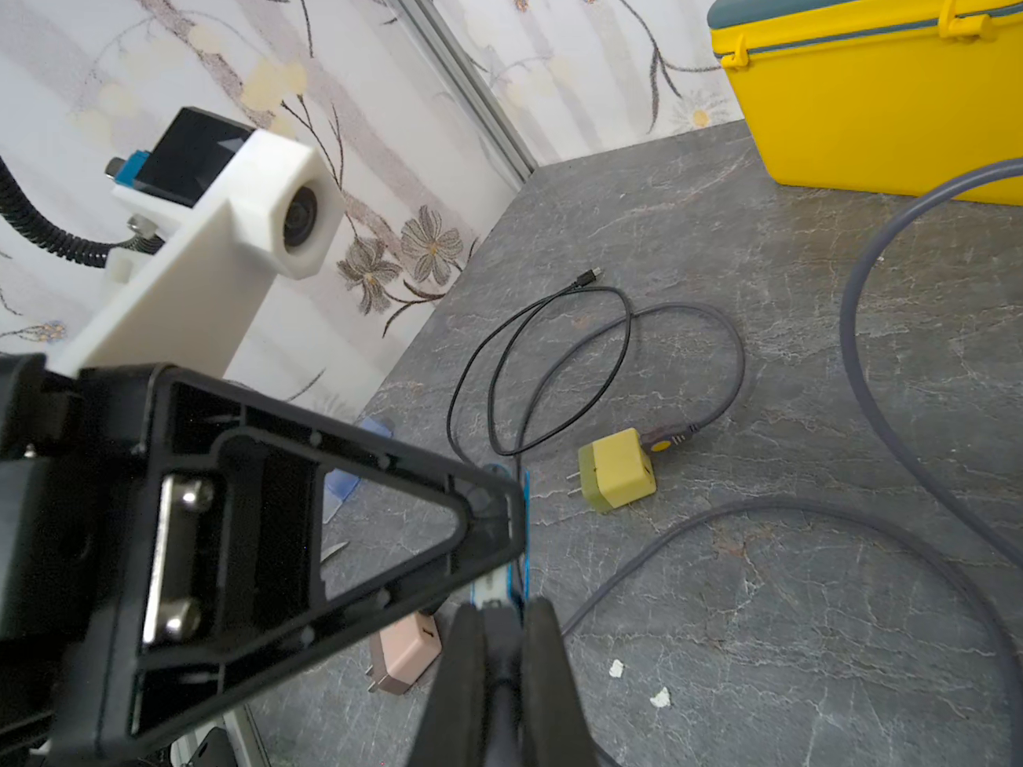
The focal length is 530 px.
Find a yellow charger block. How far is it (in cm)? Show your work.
Pixel: (614, 461)
Endpoints: (582, 484), (648, 456)
Span in pixels = sqrt((648 - 582)**2 + (484 - 456)**2) = 72 px
Physical span ~ 4.7 cm
Depth = focal length * physical span / span in pixels = 530 * 4.7 / 72 = 34.6 cm
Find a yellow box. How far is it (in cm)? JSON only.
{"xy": [959, 26], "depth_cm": 27.0}
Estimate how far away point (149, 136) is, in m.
0.578
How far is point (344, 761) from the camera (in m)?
0.371
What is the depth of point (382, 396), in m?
0.647
